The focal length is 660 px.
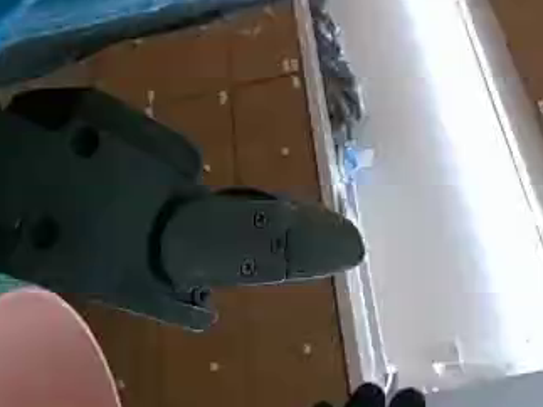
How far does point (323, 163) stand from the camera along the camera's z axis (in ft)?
7.08

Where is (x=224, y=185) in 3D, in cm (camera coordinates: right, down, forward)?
(-15.0, -6.1, 220.2)

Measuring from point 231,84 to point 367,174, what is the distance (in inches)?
23.45

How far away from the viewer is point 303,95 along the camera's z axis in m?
2.31

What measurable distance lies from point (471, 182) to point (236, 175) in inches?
32.20

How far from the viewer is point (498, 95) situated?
2226mm

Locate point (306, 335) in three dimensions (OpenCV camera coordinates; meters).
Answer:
(0.104, 0.368, 1.904)

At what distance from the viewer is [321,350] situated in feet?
6.15

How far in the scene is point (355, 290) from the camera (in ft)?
6.69

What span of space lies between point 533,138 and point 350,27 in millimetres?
1049

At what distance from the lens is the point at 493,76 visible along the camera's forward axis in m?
2.27

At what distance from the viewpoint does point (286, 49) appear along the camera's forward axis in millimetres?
2435

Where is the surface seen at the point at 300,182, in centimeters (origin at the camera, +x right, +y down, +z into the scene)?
(9.6, -7.0, 215.0)

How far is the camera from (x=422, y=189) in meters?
2.31

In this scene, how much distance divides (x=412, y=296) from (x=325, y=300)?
0.37m

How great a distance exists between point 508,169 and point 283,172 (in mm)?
793

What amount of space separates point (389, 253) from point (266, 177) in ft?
1.60

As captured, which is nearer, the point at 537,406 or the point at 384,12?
the point at 537,406

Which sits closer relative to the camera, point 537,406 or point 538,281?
point 537,406

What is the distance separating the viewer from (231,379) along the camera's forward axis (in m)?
1.90
